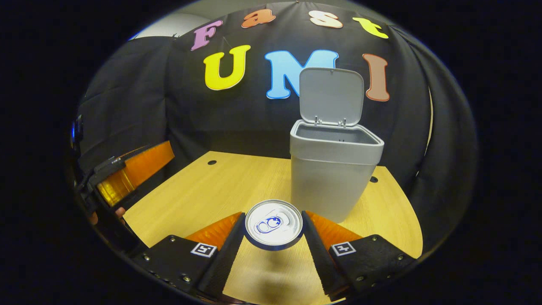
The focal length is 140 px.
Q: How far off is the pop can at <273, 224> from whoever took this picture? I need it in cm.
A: 11.8
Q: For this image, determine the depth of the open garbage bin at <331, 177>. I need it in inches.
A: 10.5
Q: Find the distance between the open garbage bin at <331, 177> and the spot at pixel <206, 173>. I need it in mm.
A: 561
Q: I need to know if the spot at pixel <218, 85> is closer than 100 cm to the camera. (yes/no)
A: Yes.
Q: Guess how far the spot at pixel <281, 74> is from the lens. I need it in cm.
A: 54.1
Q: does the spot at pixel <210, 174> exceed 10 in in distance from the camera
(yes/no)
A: Yes.
